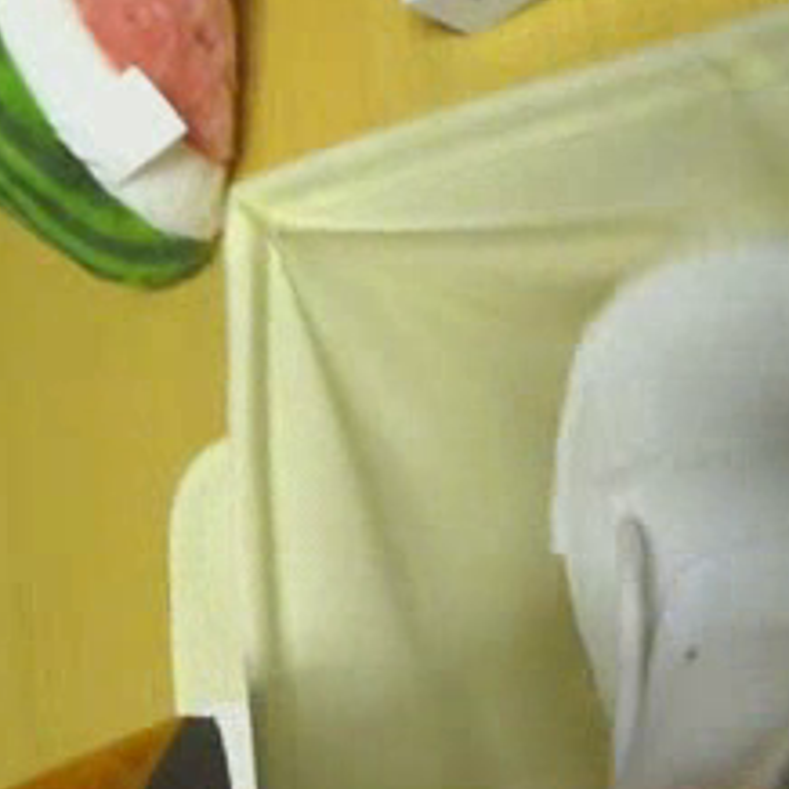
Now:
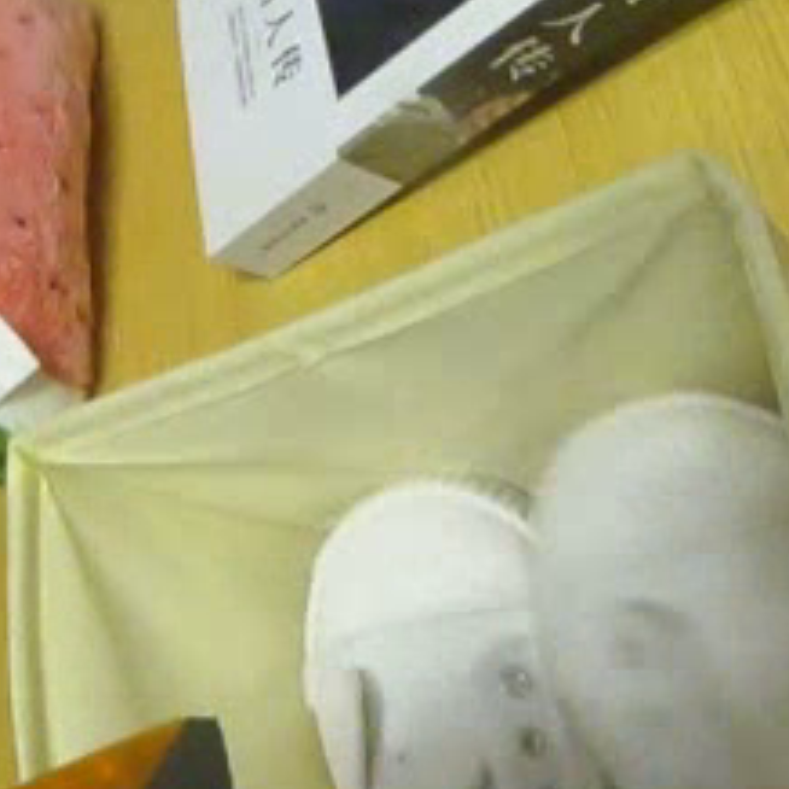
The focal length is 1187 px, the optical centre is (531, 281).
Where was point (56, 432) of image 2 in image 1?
[291, 188]
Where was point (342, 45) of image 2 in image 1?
out of view
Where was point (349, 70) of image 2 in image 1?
out of view
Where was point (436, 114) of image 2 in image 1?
out of view
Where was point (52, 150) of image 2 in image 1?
out of view
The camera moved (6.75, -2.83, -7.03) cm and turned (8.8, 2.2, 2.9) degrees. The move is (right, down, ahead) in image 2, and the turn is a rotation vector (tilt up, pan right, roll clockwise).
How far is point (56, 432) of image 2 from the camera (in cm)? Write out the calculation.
Match in image 1: (291, 188)
Lens distortion: too large to triangulate
Depth: about 26.4 cm
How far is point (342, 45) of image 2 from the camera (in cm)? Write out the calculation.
Match in image 1: out of view, so can't triangulate
Depth: about 43.1 cm
